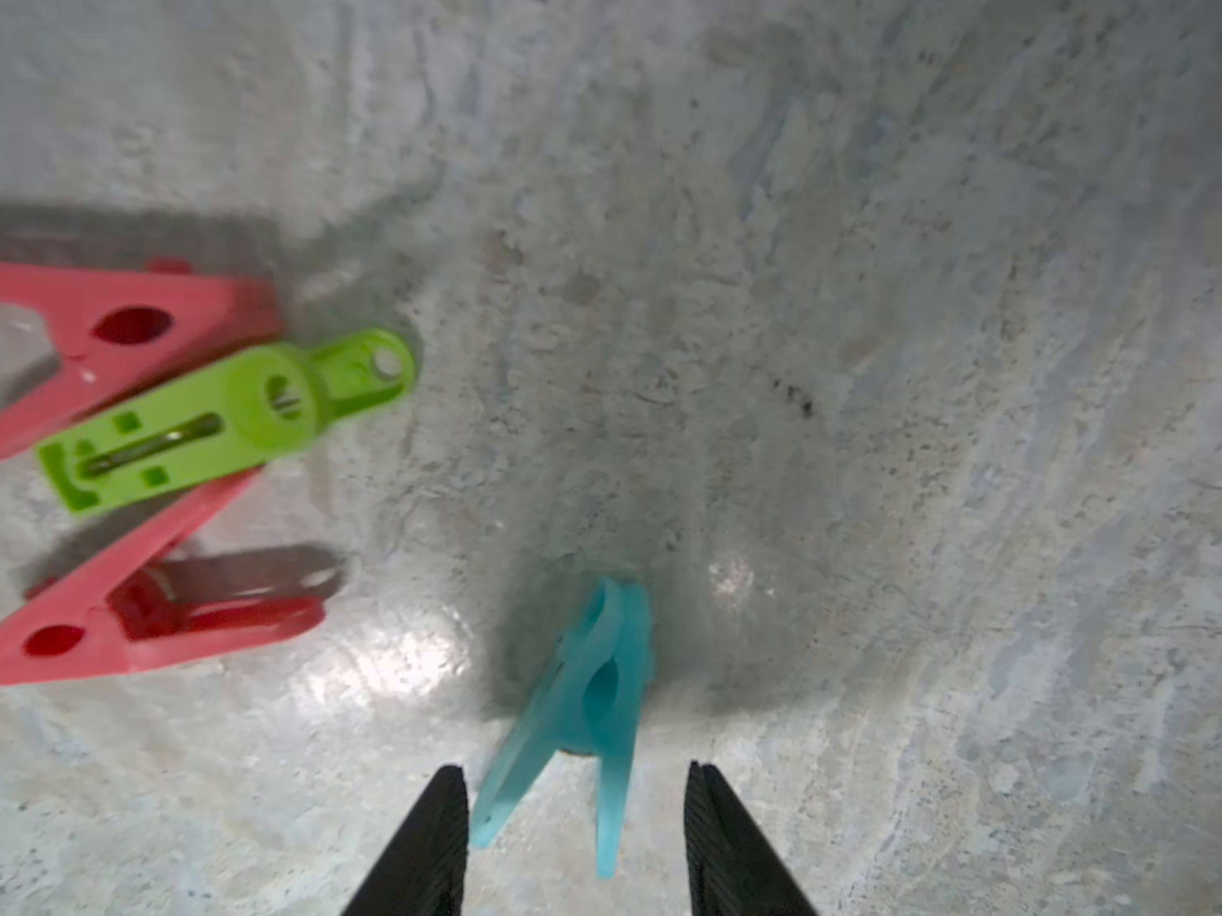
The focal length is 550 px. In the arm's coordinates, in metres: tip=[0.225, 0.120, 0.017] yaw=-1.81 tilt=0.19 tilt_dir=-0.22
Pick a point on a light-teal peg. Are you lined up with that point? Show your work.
Light-teal peg: pixel (604, 670)
Spot straight below the gripper: (562, 777)
Offset right in the picture ≈ 0.007 m
Offset up in the picture ≈ 0.019 m
Picture right, in the arm's axes = (cos(yaw), sin(yaw)) = (cos(-1.81), sin(-1.81)) = (-0.237, -0.972)
Picture up, in the arm's axes = (-sin(yaw), cos(yaw)) = (0.972, -0.237)
Move = offset right × picture right + offset up × picture up = 0.007 × (-0.237, -0.972) + 0.019 × (0.972, -0.237) = (0.017, -0.011) m
Target = tip + move = (0.225, 0.120) + (0.017, -0.011) = (0.242, 0.109) m
Distance to move = √(0.017² + (-0.011)²) = 0.02025 m
Lined up (within 0.02 m)? 0.02025 ≥ 0.02, so no
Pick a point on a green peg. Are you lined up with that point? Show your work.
Green peg: pixel (218, 425)
Spot straight below the gripper: (562, 777)
Offset right in the picture ≈ -0.047 m
Offset up in the picture ≈ 0.062 m
Picture right, in the arm's axes = (cos(yaw), sin(yaw)) = (cos(-1.81), sin(-1.81)) = (-0.237, -0.972)
Picture up, in the arm's axes = (-sin(yaw), cos(yaw)) = (0.972, -0.237)
Move = offset right × picture right + offset up × picture up = -0.047 × (-0.237, -0.972) + 0.062 × (0.972, -0.237) = (0.071, 0.031) m
Target = tip + move = (0.225, 0.120) + (0.071, 0.031) = (0.296, 0.151) m
Distance to move = √(0.071² + 0.031²) = 0.077 m
Lined up (within 0.02 m)? 0.077 ≥ 0.02, so no
